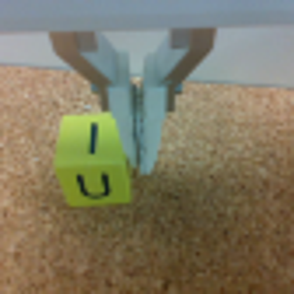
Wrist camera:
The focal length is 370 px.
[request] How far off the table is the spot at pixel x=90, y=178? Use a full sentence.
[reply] Relative to the table, the height of the spot at pixel x=90, y=178 is 2.5 cm.
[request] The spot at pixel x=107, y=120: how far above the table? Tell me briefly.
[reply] The spot at pixel x=107, y=120 is 3.7 cm above the table.
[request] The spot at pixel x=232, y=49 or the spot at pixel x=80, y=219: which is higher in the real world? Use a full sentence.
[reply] Of the spot at pixel x=232, y=49 and the spot at pixel x=80, y=219, the spot at pixel x=232, y=49 is higher.
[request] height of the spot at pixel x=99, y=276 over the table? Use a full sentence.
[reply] Relative to the table, the height of the spot at pixel x=99, y=276 is 0.0 cm.
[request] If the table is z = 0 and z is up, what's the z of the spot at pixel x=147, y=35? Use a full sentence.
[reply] Measured up from the table, the spot at pixel x=147, y=35 is at 2.9 cm.
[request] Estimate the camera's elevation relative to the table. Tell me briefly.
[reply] The camera is 17.1 cm above the table.
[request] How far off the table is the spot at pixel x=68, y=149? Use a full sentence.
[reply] Measured up from the table, the spot at pixel x=68, y=149 is at 3.6 cm.
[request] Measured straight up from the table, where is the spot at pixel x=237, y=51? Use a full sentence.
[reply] Measured up from the table, the spot at pixel x=237, y=51 is at 2.2 cm.
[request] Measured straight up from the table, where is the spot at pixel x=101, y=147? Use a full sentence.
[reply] Relative to the table, the height of the spot at pixel x=101, y=147 is 3.7 cm.
